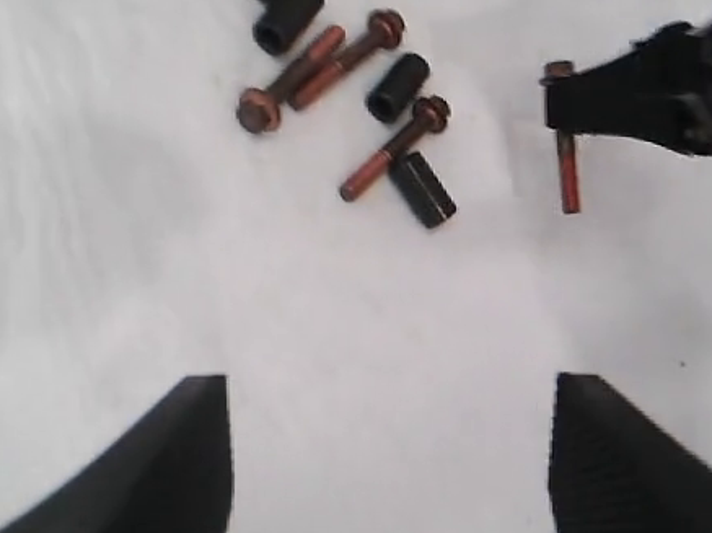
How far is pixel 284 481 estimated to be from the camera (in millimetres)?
324

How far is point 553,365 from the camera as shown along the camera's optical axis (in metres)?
0.42

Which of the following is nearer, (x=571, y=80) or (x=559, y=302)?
(x=571, y=80)

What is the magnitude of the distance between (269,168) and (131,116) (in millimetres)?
61

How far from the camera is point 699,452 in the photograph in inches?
18.33

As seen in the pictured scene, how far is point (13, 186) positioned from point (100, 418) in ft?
0.28

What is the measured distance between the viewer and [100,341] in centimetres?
29.4

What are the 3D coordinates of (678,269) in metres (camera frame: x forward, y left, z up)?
(0.489, -0.197, -0.002)

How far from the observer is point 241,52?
346mm

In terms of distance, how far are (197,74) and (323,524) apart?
19.0cm

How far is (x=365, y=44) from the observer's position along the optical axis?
1.226ft

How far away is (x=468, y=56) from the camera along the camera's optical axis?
0.42 metres

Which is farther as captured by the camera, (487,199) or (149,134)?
(487,199)

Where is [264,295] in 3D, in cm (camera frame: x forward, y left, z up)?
(33.3, 3.7, -1.2)

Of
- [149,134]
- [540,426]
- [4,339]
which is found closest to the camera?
[4,339]

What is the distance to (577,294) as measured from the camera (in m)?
0.44

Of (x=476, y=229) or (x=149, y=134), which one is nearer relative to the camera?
(x=149, y=134)

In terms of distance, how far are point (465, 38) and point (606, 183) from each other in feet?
0.40

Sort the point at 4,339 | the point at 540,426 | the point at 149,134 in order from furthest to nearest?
the point at 540,426, the point at 149,134, the point at 4,339

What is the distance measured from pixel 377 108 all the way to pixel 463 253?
0.08 meters

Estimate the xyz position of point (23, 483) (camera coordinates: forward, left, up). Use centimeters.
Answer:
(27.4, 10.8, -7.0)

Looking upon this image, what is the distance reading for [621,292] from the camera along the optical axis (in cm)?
45.6

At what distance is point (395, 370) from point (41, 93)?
184 mm
